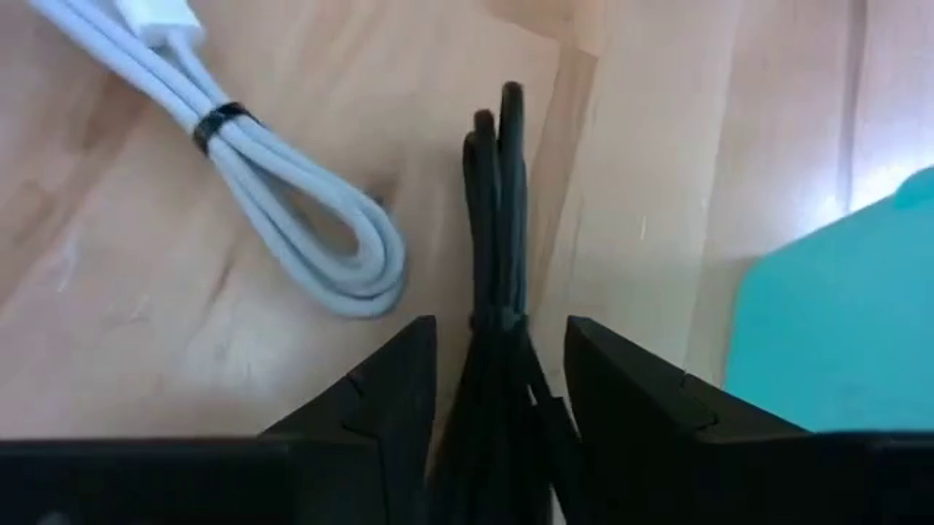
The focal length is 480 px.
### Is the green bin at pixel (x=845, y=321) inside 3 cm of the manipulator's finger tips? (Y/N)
N

